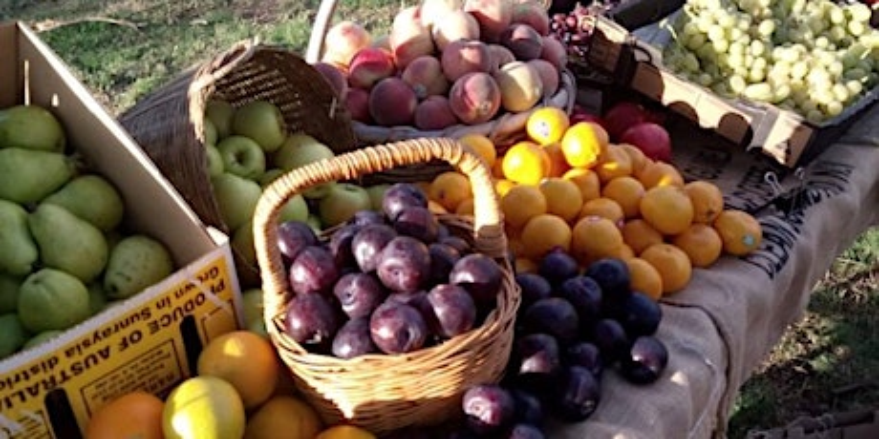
Figure out the length of the dark purple plum at pixel (551, 319).
[1] 0.3 feet
[2] 0.2 feet

2

The green pear at pixel (90, 201) and the orange fruit at pixel (241, 365): distance?
[1] 0.4 feet
[2] 0.9 feet
[3] 0.6 feet

2

How wide does the hand have to open to take the green apple at pixel (235, 199)?
[1] 0.2 feet
[2] 0.3 feet

1

Is the peach at pixel (474, 98) small enough across to fit a 0.15 feet opening?
[1] No
[2] Yes

1

Between the dark purple plum at pixel (551, 319) and the pile of orange, which is nearer the lens?
[1] the dark purple plum
[2] the pile of orange

1

